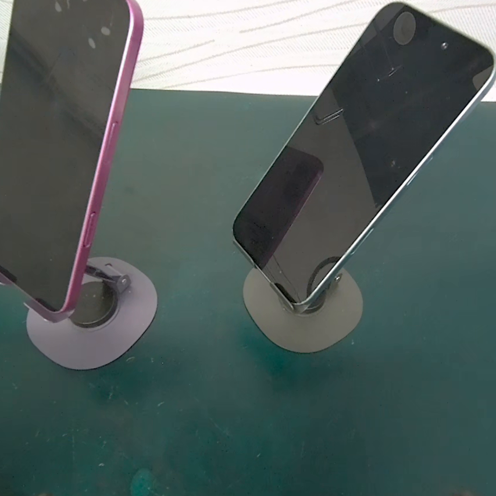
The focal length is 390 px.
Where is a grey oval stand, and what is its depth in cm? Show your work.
Position in the image: (307, 332)
Opposite edges: (247, 310), (362, 312)
Apparent size = sqrt((362 - 247)**2 + (312 - 310)**2) = 115 px
Real size ~ 8.1 cm
Depth = focal length * real size / apparent size = 390 * 8.1 / 115 = 27.5 cm
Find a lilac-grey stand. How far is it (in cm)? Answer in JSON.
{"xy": [109, 320], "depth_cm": 26.8}
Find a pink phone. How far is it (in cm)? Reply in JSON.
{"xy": [74, 38], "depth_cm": 16.8}
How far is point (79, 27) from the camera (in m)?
0.17
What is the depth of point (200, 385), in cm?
24.7
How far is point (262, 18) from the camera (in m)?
0.41
